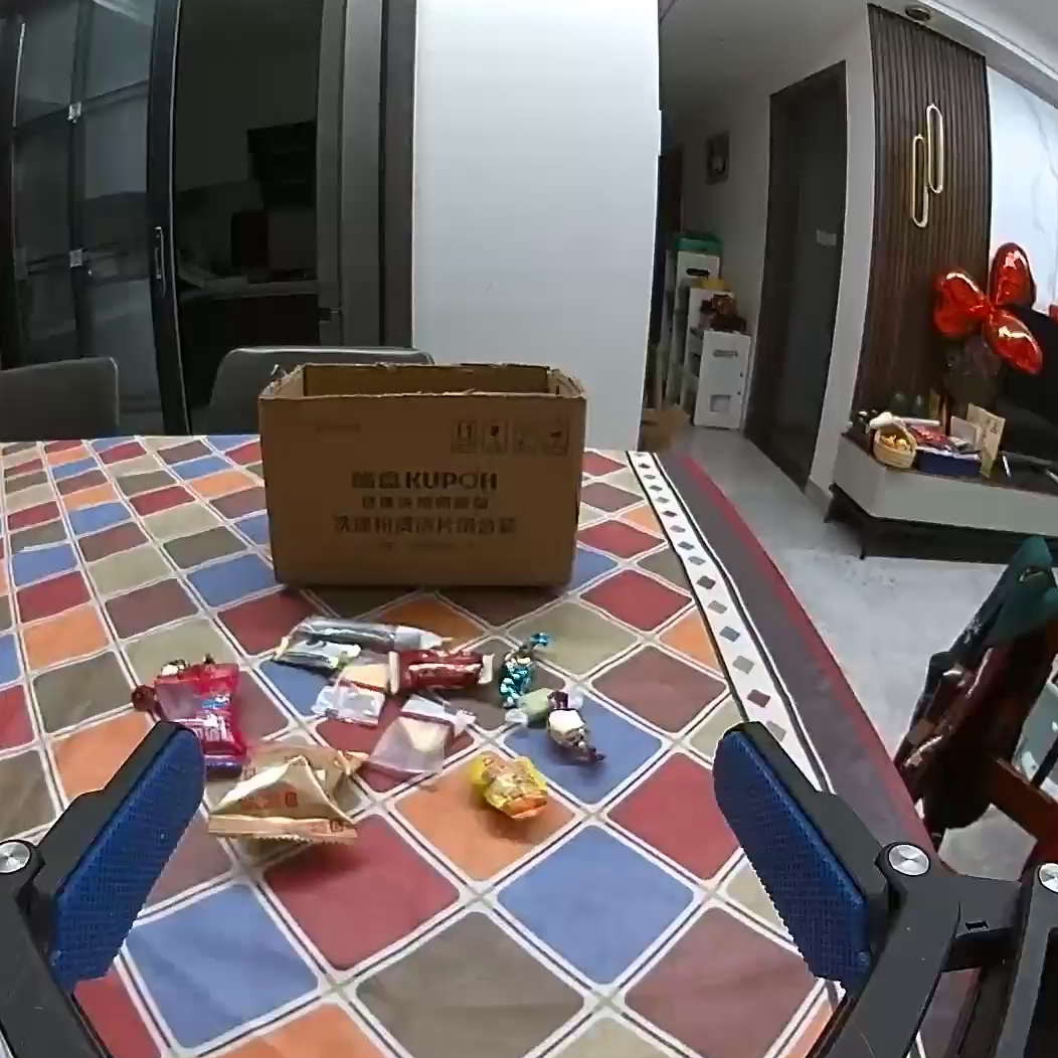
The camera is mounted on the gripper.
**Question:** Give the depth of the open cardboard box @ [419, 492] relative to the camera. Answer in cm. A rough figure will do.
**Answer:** Roughly 44 cm from the viewpoint.

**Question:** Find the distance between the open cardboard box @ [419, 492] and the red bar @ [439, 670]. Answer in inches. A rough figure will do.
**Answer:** Best guess: 5 in.

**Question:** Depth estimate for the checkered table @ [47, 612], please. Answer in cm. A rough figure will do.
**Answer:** 43 cm, roughly.

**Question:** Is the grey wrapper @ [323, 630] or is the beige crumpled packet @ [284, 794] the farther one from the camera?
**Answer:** It's the grey wrapper.

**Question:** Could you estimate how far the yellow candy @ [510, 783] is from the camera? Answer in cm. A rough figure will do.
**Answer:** 29 cm from the camera.

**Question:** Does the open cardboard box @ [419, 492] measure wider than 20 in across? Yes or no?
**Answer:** no

